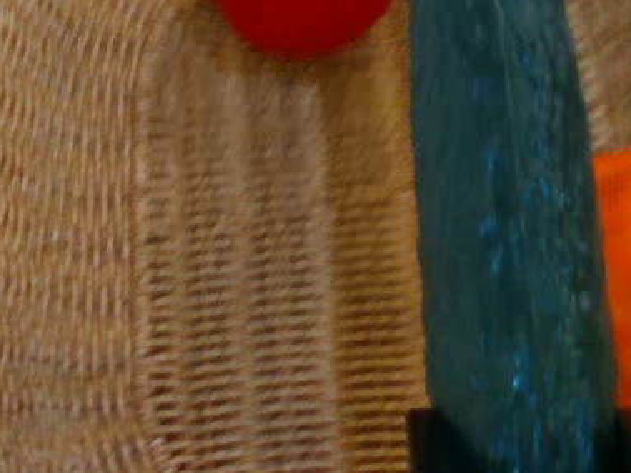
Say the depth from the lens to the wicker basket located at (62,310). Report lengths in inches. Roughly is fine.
That's 13 inches.
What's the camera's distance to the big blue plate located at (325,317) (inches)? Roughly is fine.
I can't tell, because I don't see any big blue plate.
